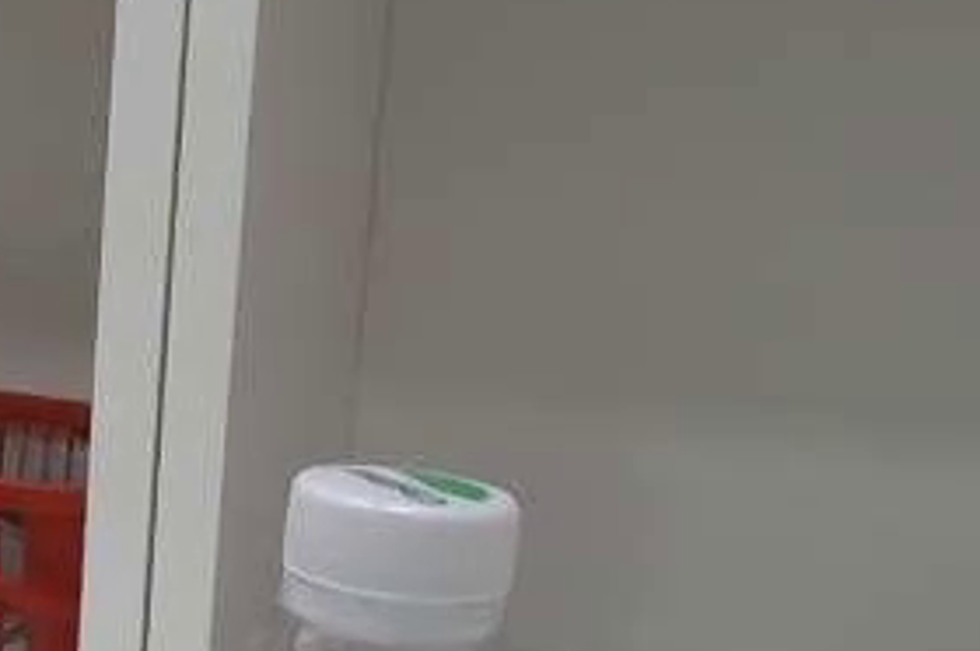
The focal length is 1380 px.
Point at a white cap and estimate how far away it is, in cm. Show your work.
Position in the image: (397, 554)
Endpoints: (284, 547), (511, 562)
Size in pixels = √((511 − 284)² + (562 − 547)²) = 227 px
Physical size ≈ 3.1 cm
Depth = focal length × physical size / size in pixels = 1380 × 3.1 / 227 = 18.8 cm
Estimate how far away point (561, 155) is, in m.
0.572
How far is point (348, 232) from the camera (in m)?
0.533
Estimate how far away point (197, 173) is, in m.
0.360
